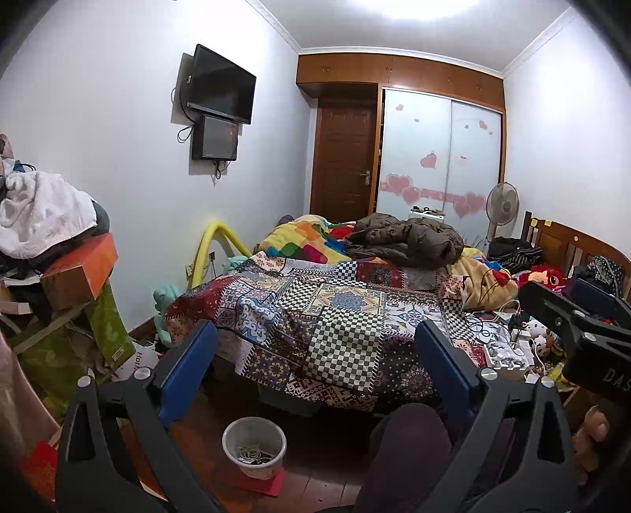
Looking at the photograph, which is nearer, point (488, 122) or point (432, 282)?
point (432, 282)

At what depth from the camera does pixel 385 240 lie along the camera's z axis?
1.075m

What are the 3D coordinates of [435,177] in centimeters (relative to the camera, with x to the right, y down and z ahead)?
(132.0, -84.4, 234.5)

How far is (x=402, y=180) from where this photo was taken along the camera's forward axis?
8.057 ft

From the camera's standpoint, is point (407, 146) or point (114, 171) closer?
point (114, 171)

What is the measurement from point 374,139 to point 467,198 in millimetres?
1431

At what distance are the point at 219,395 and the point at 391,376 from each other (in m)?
0.724

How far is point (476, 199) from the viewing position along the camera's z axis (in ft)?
7.449

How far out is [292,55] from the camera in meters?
2.105

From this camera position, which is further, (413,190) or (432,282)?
(413,190)

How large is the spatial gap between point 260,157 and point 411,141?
1.611 metres

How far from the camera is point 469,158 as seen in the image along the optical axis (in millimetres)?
2165

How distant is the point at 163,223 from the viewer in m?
1.182

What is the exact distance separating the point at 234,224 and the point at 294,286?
1.210 m

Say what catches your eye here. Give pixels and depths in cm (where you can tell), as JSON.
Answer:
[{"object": "bedspread", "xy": [316, 316], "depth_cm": 70.9}, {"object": "white bin", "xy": [254, 444], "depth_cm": 61.7}, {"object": "red mat", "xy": [259, 482]}]

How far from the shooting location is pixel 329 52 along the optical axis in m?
2.144

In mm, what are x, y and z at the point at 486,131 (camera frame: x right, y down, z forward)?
(1965, -1409, 1998)

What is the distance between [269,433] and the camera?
594 millimetres
